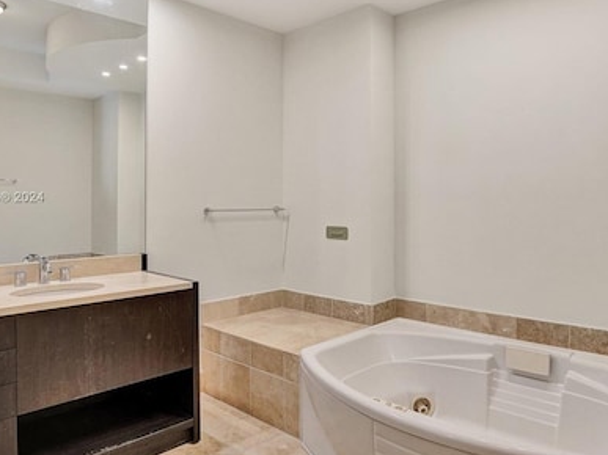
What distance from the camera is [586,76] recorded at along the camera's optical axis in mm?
2404

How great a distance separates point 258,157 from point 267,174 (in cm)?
15

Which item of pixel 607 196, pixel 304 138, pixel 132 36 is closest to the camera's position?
pixel 607 196

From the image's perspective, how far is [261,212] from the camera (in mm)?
3613

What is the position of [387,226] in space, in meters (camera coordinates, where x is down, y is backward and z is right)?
(-0.01, -3.24, 0.54)

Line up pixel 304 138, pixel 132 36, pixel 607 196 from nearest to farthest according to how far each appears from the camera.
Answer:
pixel 607 196
pixel 132 36
pixel 304 138

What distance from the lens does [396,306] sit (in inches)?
130

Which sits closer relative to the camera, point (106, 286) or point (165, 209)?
point (106, 286)

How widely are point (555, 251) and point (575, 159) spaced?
19.3 inches

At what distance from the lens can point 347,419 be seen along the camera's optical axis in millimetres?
2131

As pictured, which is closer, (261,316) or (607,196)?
(607,196)

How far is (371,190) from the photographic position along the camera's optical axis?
3.15 meters

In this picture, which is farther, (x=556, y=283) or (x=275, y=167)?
(x=275, y=167)

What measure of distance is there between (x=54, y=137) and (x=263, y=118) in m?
1.35

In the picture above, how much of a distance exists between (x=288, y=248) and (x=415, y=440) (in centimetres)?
203

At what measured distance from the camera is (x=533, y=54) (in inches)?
102

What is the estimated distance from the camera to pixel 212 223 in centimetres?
334

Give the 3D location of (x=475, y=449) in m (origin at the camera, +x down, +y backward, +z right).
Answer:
(0.73, -1.67, 0.57)

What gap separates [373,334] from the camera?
286cm

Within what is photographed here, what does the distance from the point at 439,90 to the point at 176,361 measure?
2121mm

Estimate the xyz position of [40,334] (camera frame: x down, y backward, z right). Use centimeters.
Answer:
(43, -218, -106)

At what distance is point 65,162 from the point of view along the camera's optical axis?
9.19 feet

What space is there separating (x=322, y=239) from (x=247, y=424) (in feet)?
4.06
